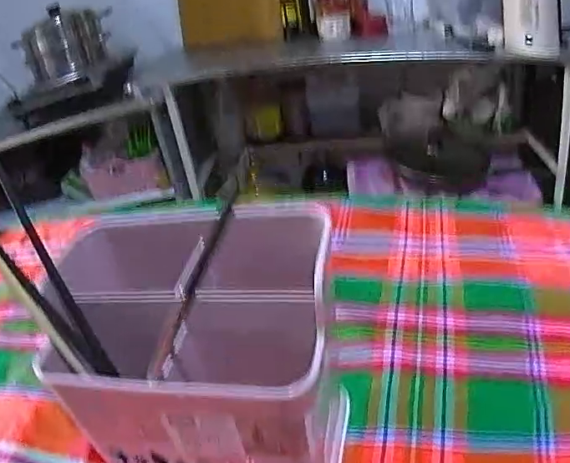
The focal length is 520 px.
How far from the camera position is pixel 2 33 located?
5.111 feet

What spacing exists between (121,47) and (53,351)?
1601 mm

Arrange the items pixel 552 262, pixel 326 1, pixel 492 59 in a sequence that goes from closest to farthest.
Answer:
pixel 552 262, pixel 492 59, pixel 326 1

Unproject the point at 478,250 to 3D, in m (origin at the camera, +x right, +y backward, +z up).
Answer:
(0.178, -0.455, -0.010)

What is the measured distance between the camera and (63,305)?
0.844 ft

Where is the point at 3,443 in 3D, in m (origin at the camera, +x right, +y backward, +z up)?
(-0.216, -0.325, -0.150)

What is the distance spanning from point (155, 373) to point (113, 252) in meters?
0.097

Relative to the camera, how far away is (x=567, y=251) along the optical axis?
44.2cm

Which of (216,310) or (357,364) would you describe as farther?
(357,364)

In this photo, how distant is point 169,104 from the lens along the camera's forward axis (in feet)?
4.134

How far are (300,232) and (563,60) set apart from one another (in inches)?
45.67

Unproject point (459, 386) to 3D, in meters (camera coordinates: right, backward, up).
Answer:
(0.115, -0.312, -0.096)

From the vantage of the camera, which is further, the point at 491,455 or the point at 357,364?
the point at 357,364

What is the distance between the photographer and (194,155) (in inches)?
54.52

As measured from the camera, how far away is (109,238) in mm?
292

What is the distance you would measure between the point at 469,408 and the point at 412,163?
1.143 m

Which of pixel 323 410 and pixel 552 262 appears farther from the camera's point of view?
pixel 552 262

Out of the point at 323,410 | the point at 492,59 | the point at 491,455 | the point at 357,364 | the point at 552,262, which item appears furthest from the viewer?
the point at 492,59

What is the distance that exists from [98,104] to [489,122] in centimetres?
113.3

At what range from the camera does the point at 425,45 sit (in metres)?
1.241

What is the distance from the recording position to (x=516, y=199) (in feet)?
4.346

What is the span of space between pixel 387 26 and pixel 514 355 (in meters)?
1.332

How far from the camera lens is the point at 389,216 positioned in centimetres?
53.6
